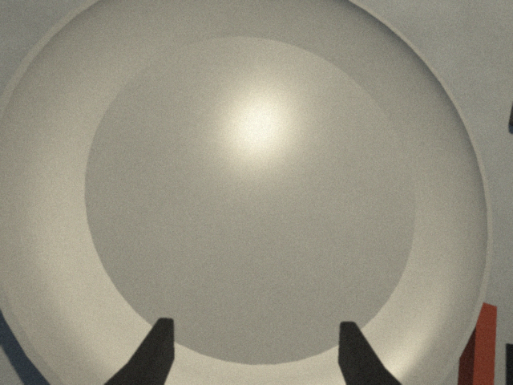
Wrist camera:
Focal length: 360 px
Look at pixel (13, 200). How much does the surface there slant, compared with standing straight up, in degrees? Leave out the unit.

59

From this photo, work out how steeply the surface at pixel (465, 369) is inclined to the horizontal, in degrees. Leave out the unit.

90

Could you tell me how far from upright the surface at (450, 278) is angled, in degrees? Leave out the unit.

64

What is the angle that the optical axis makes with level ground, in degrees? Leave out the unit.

70

